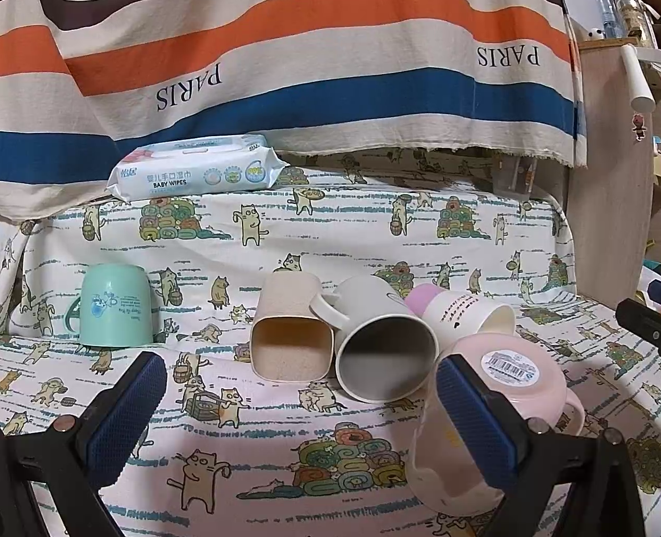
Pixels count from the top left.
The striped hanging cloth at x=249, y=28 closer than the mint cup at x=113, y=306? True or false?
false
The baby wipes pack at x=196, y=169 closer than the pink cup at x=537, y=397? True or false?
false
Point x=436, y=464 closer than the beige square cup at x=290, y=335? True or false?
true
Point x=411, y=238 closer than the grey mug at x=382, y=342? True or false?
false
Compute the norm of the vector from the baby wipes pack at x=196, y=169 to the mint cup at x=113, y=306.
0.18 m
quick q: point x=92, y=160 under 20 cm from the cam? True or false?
false
